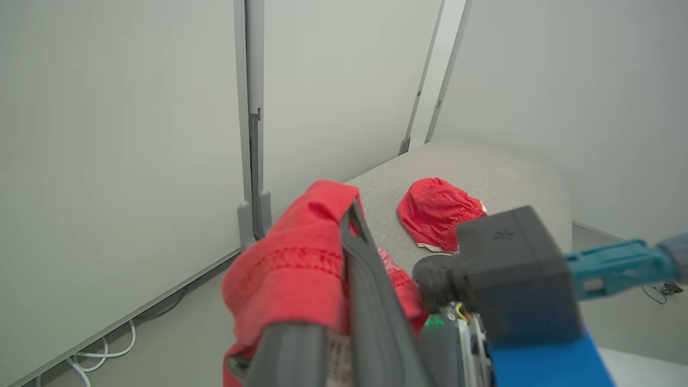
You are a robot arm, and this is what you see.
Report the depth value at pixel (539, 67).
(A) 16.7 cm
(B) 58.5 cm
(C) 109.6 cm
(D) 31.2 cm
C

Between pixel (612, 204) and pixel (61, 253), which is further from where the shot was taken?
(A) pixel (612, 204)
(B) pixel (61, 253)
A

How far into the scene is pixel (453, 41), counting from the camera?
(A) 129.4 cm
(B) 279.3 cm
A

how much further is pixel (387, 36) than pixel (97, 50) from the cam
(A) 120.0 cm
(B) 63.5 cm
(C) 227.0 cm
B

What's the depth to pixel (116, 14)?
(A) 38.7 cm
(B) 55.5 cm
A

